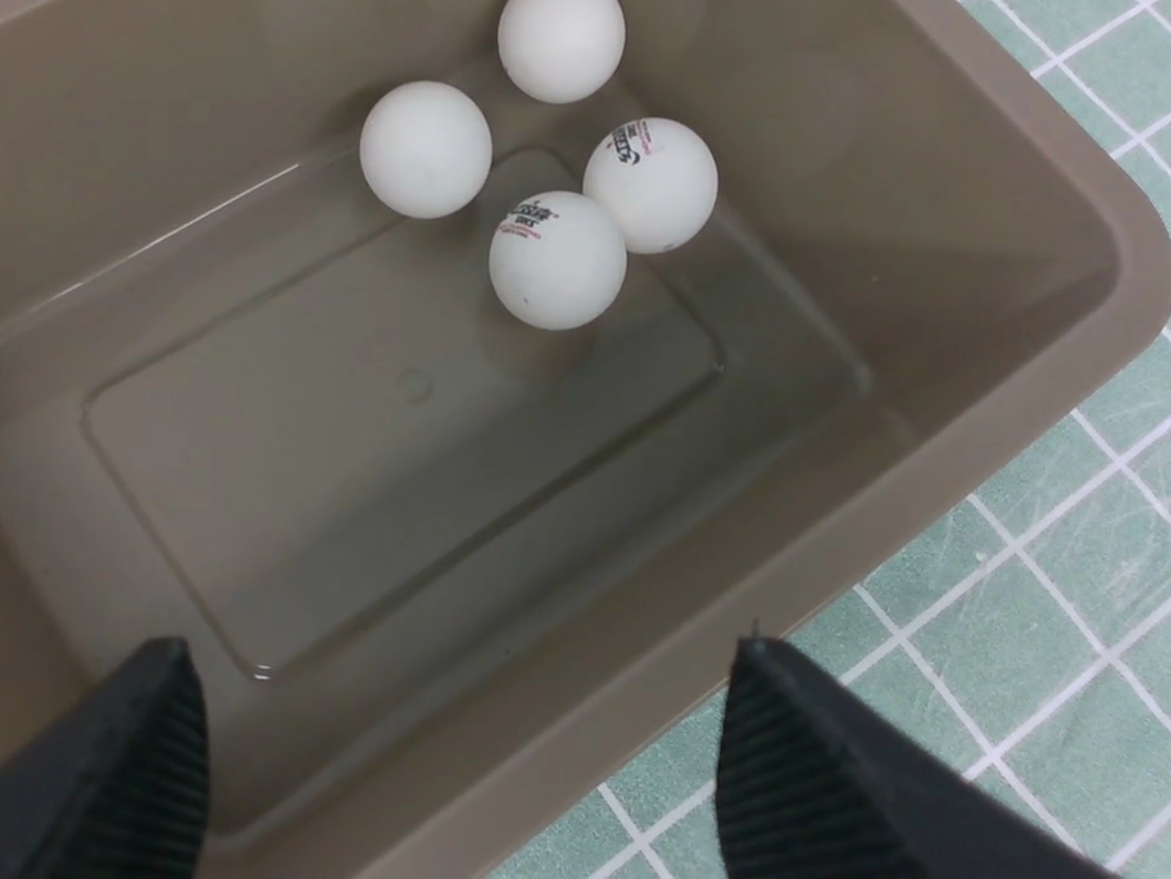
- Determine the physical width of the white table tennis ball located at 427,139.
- 4cm
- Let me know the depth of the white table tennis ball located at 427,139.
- 33cm
